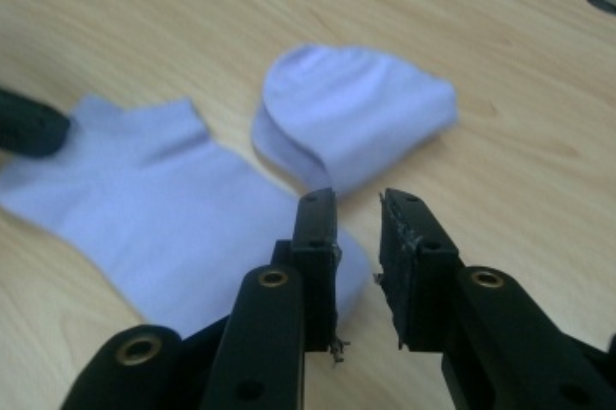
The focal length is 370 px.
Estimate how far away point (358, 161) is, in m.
0.17
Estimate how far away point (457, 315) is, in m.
0.07
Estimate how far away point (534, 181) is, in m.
0.20
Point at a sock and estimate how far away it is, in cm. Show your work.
Location: (168, 210)
Endpoints: (96, 265), (206, 131)
Size in the image = √((206 - 96)² + (265 - 131)²) = 173 px
Real size ≈ 8.1 cm
Distance from the camera = focal length × real size / size in the image = 370 × 8.1 / 173 = 17.3 cm
